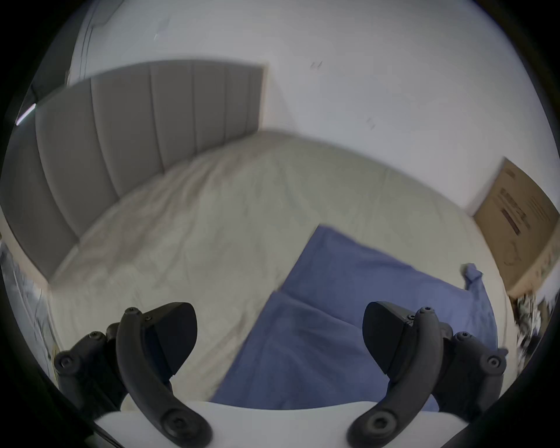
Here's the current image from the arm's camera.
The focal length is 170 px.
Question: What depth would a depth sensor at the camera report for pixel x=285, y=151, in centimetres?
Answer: I'd estimate 57.7cm.

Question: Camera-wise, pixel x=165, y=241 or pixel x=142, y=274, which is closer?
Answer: The nearer one is pixel x=142, y=274.

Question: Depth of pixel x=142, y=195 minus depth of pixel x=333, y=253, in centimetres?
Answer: 4.6cm more distance.

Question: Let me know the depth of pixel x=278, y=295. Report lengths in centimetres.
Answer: I'd estimate 21.1cm.

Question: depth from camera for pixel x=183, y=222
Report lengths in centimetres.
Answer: Its depth is about 27.6cm.

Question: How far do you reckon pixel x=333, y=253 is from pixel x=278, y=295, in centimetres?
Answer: They're about 12.0cm apart.

